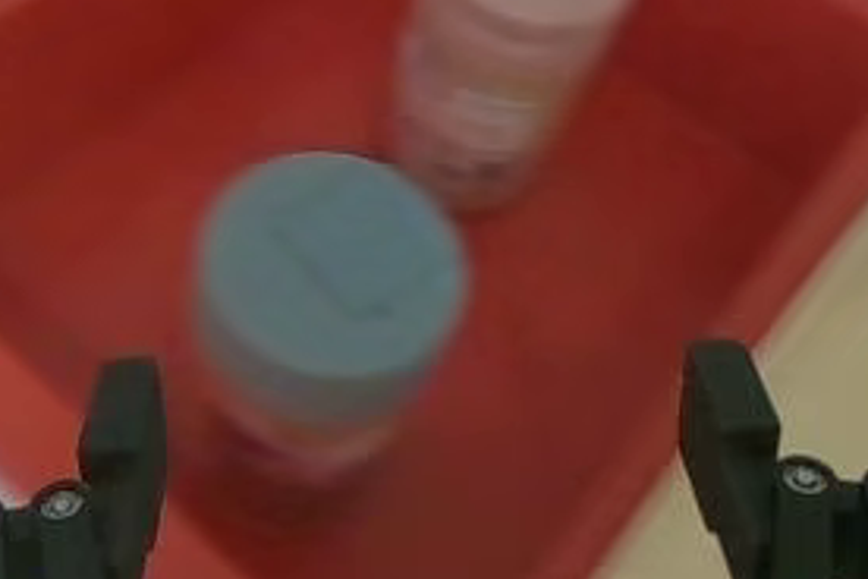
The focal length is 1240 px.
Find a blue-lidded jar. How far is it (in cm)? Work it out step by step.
Location: (328, 306)
Edge pixels: (236, 417), (398, 173)
Apparent size = sqrt((398 - 236)**2 + (417 - 173)**2) = 293 px
True size ~ 5.5 cm
Distance = focal length * true size / apparent size = 1240 * 5.5 / 293 = 23.3 cm
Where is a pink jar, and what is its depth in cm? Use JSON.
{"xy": [517, 33], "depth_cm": 28.5}
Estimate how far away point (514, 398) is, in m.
0.312
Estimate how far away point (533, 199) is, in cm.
35.1
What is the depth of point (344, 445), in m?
0.239
